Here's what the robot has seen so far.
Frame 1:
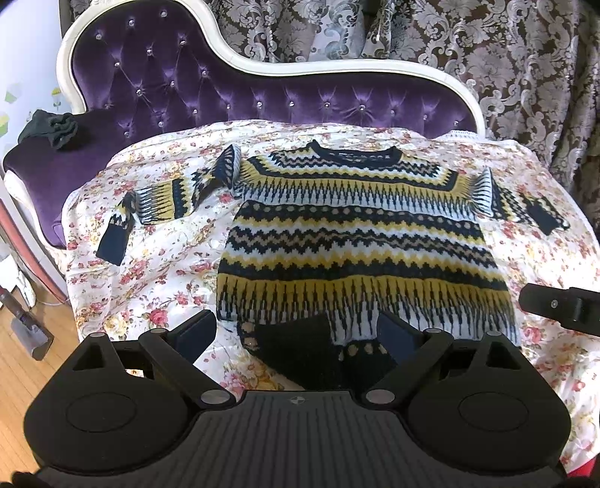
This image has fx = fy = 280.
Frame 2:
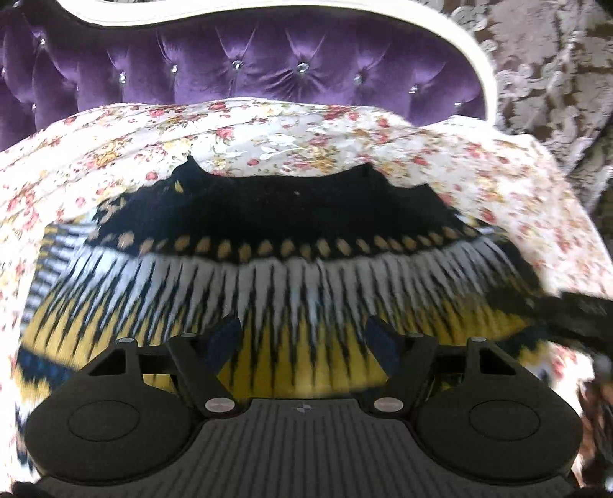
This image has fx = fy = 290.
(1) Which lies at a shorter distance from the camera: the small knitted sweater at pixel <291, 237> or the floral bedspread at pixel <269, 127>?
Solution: small knitted sweater
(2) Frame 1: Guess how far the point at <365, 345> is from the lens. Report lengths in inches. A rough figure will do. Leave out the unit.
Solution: 10
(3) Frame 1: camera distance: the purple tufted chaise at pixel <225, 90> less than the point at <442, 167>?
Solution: No
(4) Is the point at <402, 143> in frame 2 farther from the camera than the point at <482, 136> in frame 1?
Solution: No
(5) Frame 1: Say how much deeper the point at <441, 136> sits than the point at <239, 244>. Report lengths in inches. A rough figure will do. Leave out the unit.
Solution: 13
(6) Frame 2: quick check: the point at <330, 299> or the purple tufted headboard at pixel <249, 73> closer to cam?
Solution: point at <330, 299>
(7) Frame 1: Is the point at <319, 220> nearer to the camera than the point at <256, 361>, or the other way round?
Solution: point at <256, 361>
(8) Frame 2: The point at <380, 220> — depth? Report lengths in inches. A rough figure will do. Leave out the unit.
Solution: 8
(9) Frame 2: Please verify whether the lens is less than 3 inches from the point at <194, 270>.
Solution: No
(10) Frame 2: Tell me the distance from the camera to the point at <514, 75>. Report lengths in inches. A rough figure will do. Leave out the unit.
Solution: 13
